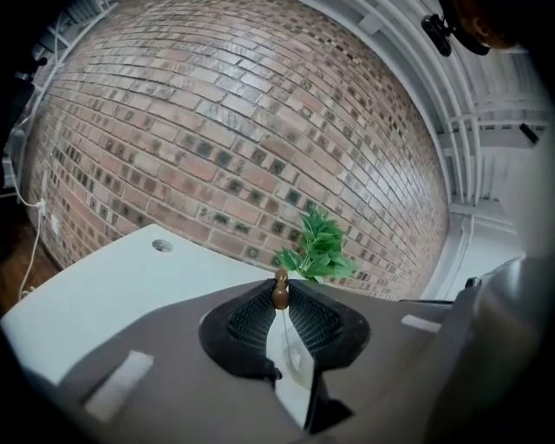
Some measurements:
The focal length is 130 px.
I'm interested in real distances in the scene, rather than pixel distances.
What's the straight distance from the spot at pixel <325, 210> over to the spot at pixel <173, 154>?
=> 56.1 cm
What's the straight distance from the spot at pixel <366, 171> over to the spot at pixel <283, 153>?
=> 40.2 cm
What's the straight distance from the spot at pixel <269, 270> over to the spot at pixel <291, 153>?
=> 43.2 cm
Give me the depth of the spot at pixel <366, 171>.
=> 51.6 cm
Is the spot at pixel <283, 153> nearer the camera than the spot at pixel <325, 210> is? Return a boolean.
=> true
What's the depth of the spot at pixel <291, 153> in this frame?
=> 41.5 cm
From the camera's point of view, how much farther is the spot at pixel <388, 173> than the spot at pixel <173, 154>?
=> 24.9 cm
Tell me the distance between the camera and the spot at pixel <269, 270>.
=> 48.0 cm
